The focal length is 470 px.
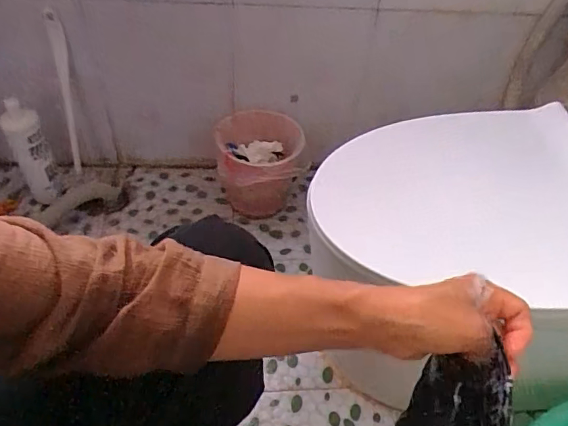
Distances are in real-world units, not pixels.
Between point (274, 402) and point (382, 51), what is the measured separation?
34.56 inches

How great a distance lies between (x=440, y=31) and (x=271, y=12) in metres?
0.403

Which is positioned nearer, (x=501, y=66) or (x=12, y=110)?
(x=12, y=110)

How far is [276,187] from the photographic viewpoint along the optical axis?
108.6 cm

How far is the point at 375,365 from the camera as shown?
90.2 cm

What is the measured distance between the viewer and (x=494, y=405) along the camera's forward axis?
0.344 m

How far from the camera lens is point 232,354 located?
0.390 metres

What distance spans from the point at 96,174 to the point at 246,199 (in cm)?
41.5

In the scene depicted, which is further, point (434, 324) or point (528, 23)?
point (528, 23)

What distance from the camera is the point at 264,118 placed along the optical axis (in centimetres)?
124.3

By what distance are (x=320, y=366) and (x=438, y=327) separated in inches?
24.09

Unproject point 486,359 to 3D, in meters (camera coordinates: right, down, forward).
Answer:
(0.160, 0.116, 0.369)

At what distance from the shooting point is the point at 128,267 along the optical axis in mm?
370

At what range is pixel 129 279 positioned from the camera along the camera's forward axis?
1.198ft

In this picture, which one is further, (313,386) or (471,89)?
(471,89)

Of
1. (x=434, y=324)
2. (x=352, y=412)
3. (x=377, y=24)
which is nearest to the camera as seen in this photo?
(x=434, y=324)

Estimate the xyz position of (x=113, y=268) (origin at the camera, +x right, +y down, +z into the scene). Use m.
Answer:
(-0.132, 0.043, 0.362)

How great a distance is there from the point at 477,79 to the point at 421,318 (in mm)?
1068

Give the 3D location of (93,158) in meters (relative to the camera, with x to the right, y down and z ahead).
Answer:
(-0.504, -0.144, 1.239)

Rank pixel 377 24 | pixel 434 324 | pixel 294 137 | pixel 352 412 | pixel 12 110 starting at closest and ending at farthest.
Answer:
pixel 434 324 < pixel 352 412 < pixel 12 110 < pixel 377 24 < pixel 294 137

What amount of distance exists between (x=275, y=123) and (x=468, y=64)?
0.517 m

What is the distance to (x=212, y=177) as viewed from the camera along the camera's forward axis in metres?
1.279

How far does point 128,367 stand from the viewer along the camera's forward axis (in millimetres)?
380
